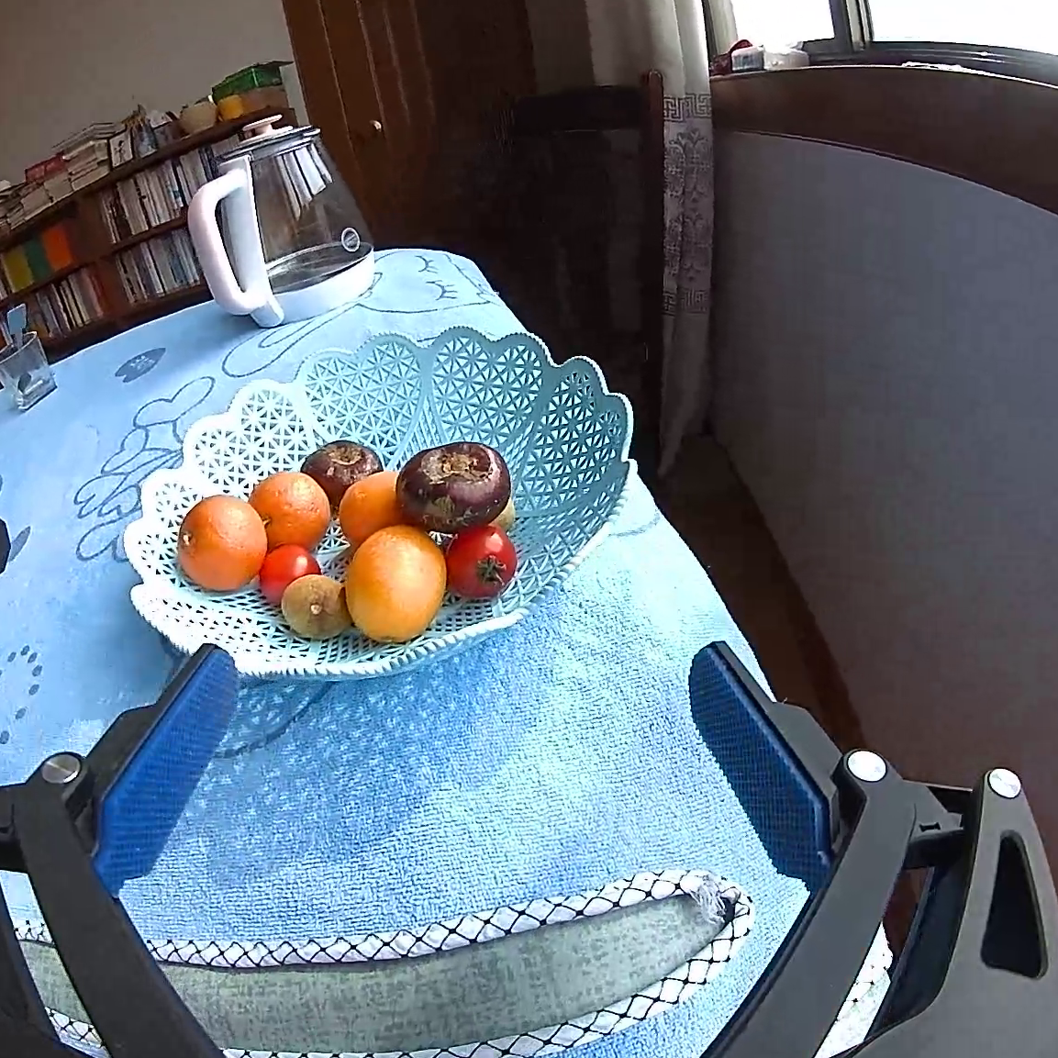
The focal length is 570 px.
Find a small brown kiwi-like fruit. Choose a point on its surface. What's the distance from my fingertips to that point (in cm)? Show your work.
Where the fingertips would meet: at (462, 646), depth ≈ 12.9 cm
Small brown kiwi-like fruit: at (314, 604), depth ≈ 20.4 cm
Ahead = object depth - fingertip depth = 20.4 - 12.9 = 7.5 cm
Right of the fingertips ≈ -5.5 cm
Down from the fingertips ≈ 0.6 cm
Straight-line distance = √(ahead² + right² + down²) = √(7.5² + (-5.5)² + 0.6²) = 9.3 cm
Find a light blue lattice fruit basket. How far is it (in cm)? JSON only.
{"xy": [400, 396], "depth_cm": 30.9}
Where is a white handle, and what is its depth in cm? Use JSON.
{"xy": [252, 297], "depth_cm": 47.9}
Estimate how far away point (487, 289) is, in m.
0.528
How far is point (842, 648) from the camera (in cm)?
70.5
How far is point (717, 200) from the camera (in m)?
0.903
